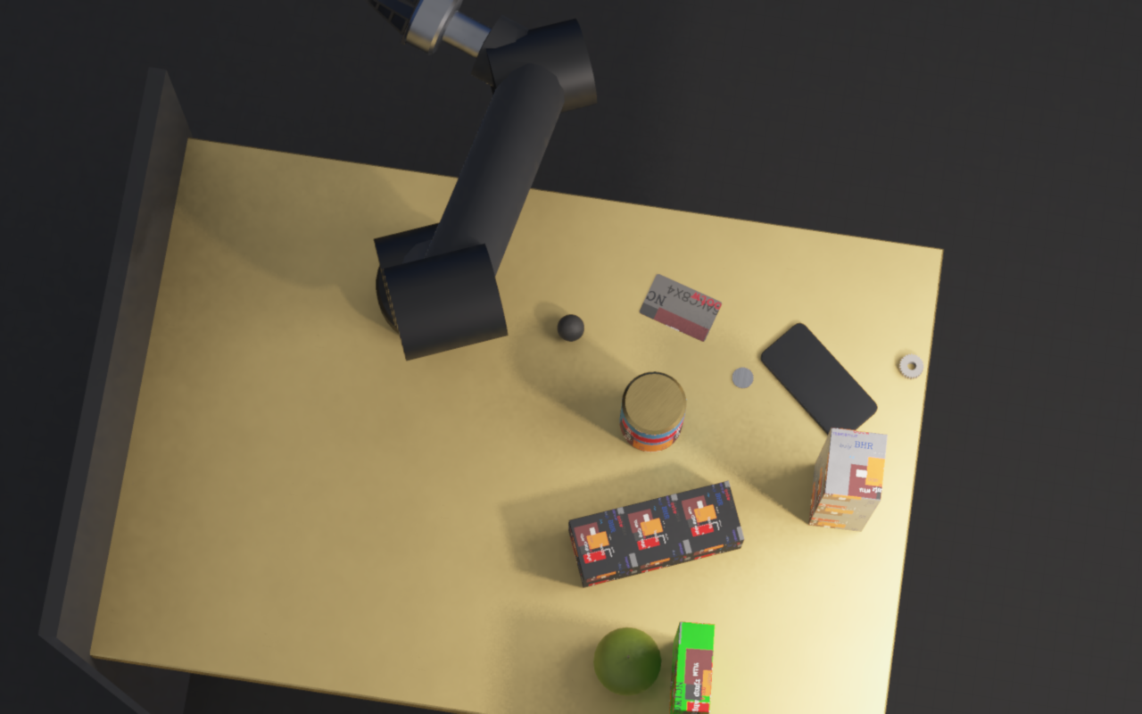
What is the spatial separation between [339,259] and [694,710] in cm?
70.7

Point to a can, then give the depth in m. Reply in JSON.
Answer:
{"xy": [652, 411], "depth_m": 3.280}

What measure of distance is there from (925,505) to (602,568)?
105.8 cm

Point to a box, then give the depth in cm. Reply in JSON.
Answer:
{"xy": [691, 668], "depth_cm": 316.4}

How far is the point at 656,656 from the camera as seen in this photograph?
3.27m

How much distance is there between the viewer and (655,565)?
3.31m

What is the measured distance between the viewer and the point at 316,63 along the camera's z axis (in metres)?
4.37

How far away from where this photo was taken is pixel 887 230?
170.01 inches

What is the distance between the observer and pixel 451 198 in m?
3.19

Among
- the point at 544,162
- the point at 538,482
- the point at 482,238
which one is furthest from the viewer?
the point at 544,162

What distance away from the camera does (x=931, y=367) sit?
4.27 metres

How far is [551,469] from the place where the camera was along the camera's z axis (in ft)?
11.08

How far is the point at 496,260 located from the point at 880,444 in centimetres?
47.0

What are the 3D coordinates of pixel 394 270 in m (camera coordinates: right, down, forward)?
(-0.188, -0.092, 3.074)

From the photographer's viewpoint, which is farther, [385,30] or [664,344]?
[385,30]

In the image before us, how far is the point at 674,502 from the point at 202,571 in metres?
0.56

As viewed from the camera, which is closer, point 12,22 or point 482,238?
point 482,238

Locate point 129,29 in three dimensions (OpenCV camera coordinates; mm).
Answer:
(-671, -499, 4382)

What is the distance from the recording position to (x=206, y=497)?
336.5 cm
